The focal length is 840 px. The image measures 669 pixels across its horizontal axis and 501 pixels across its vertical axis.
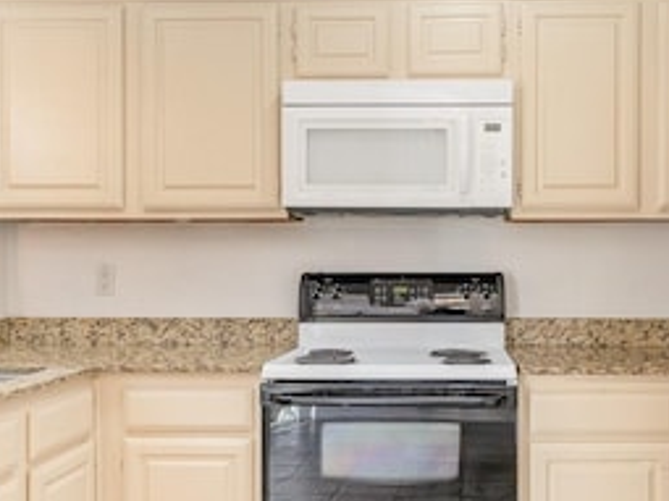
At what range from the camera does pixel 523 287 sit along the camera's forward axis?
9.91 feet

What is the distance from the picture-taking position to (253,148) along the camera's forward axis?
111 inches

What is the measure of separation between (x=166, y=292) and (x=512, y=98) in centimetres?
143

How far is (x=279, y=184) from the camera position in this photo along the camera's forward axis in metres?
2.81

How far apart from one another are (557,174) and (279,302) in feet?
3.60

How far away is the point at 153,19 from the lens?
289cm

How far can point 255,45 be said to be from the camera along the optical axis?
285 centimetres

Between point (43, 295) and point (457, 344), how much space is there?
1.55 metres

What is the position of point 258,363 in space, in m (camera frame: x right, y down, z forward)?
(-0.24, 0.36, 2.70)

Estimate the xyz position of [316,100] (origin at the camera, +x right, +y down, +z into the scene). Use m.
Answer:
(-0.05, -0.48, 2.73)

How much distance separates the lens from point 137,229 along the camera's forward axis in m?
3.18

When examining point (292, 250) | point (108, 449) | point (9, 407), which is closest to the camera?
point (9, 407)

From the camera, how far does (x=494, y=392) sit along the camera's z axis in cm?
241

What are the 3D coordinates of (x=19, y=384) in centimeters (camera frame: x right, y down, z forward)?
(-79, 34, 215)

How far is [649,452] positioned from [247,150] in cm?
158

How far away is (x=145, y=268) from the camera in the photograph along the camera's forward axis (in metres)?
3.18

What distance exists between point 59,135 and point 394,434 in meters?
1.51

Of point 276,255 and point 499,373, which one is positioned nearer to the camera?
point 499,373

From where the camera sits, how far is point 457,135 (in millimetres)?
2684

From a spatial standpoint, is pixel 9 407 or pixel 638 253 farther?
pixel 638 253

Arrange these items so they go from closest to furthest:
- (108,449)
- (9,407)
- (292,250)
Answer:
(9,407)
(108,449)
(292,250)

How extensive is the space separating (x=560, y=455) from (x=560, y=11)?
1.42 meters

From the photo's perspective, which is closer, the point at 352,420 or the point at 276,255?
the point at 352,420
